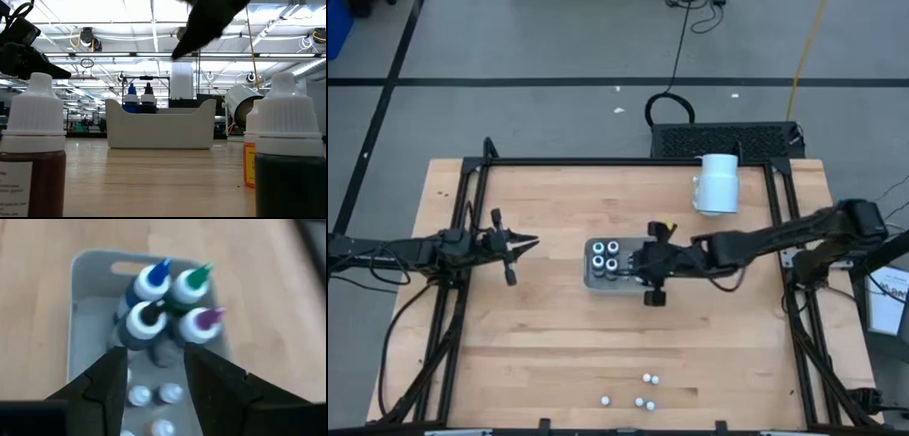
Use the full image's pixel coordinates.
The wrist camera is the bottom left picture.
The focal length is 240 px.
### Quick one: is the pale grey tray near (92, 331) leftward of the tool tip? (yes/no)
yes

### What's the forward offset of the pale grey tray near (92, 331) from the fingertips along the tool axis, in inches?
5.8

